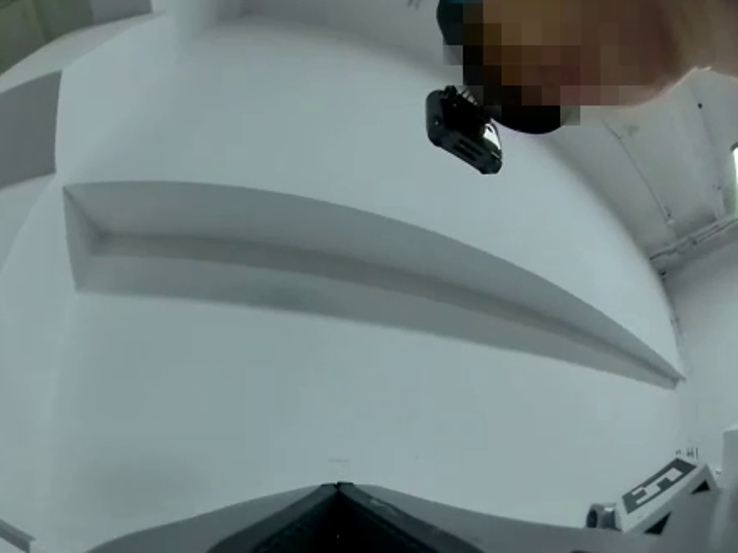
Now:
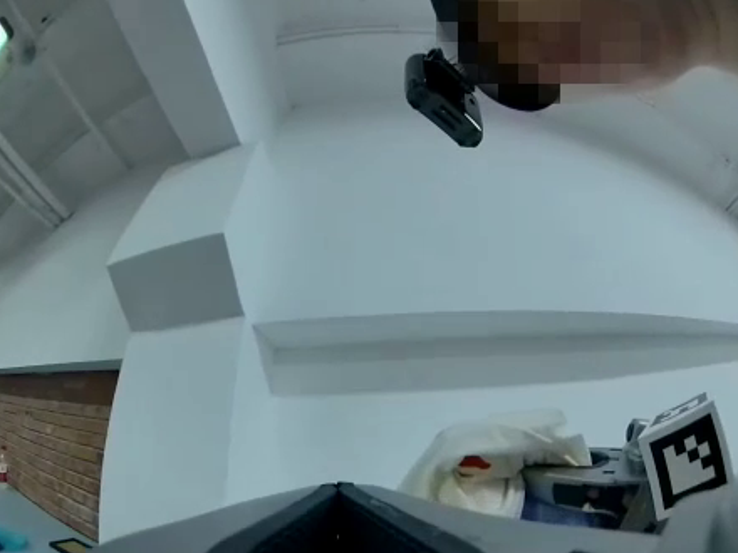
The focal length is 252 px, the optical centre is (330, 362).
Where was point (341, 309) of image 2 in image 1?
[171, 173]
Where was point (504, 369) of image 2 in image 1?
[385, 304]
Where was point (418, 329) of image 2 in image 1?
[277, 224]
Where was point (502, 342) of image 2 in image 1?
[389, 274]
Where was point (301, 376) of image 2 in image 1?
[119, 271]
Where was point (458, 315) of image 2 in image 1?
[330, 210]
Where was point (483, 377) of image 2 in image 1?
[357, 308]
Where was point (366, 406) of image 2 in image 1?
[190, 318]
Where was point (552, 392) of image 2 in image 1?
[441, 346]
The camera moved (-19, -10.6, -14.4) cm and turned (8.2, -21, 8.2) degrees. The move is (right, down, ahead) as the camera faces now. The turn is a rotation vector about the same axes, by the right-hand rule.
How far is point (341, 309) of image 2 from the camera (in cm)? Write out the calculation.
Same point in image 1: (171, 173)
Lens distortion: too large to triangulate
Estimated depth ≈ 58.9 cm
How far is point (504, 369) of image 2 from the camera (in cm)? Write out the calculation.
Same point in image 1: (385, 304)
Lens distortion: too large to triangulate
Estimated depth ≈ 63.7 cm
